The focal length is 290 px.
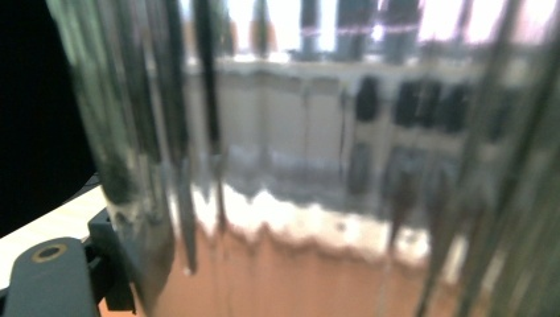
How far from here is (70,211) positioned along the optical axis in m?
0.435

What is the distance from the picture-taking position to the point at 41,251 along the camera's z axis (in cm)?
6.6

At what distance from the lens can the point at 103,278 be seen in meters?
0.072

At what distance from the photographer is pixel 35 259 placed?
0.064 m

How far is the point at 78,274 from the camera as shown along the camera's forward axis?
61 millimetres

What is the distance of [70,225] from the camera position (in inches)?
16.02

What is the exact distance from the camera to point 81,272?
61 millimetres

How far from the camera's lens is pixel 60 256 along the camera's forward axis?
0.214 ft

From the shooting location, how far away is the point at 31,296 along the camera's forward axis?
0.056m
